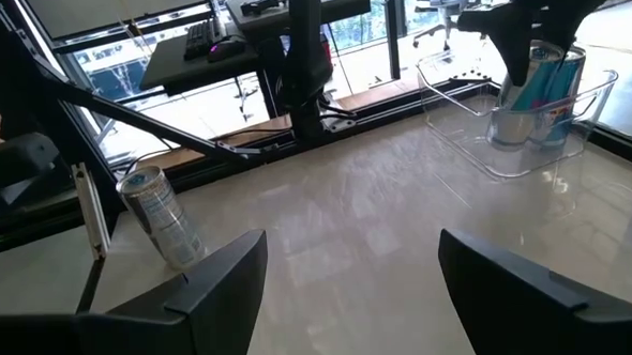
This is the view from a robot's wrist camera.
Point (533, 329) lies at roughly 2.5 in from the camera.
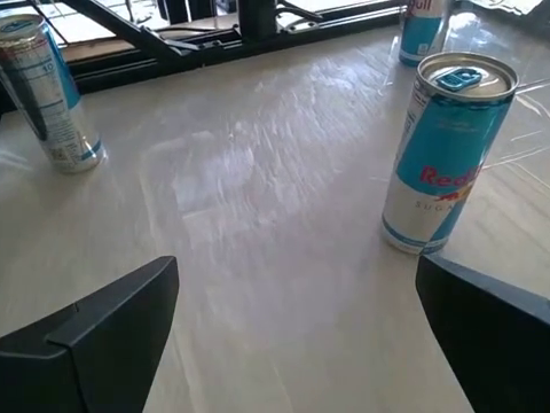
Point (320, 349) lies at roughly 9.4 in from the camera.
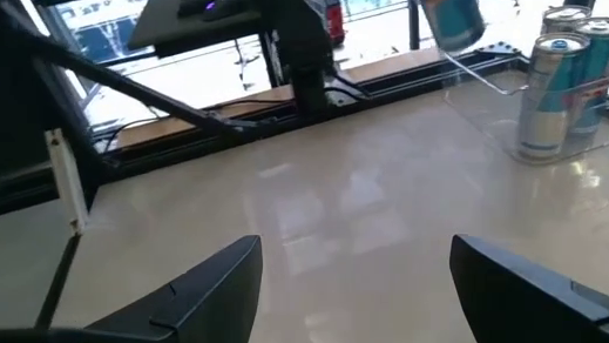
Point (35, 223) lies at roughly 22.4 in from the camera.
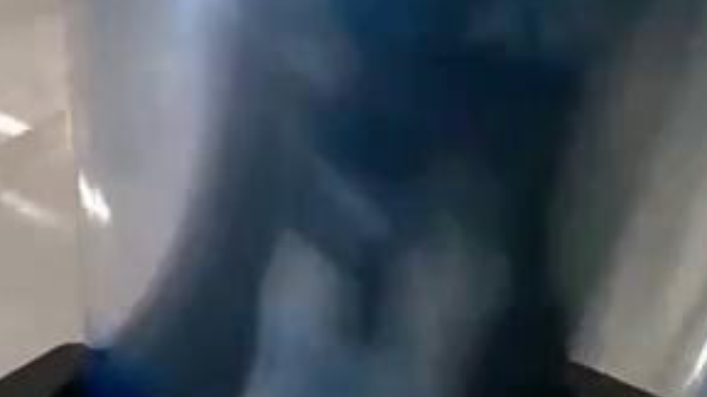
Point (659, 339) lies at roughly 7.6 in from the camera.
